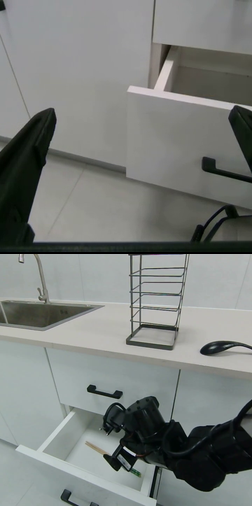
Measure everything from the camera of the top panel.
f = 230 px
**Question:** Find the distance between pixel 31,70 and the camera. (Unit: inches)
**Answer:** 24.1 inches

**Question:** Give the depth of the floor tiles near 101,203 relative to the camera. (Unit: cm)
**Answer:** 76.3 centimetres

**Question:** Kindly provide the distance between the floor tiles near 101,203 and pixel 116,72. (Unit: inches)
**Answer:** 17.7 inches

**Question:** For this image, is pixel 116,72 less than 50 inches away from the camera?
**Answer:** yes

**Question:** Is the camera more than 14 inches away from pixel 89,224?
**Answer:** yes

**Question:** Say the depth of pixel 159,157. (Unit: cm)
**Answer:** 40.9 centimetres

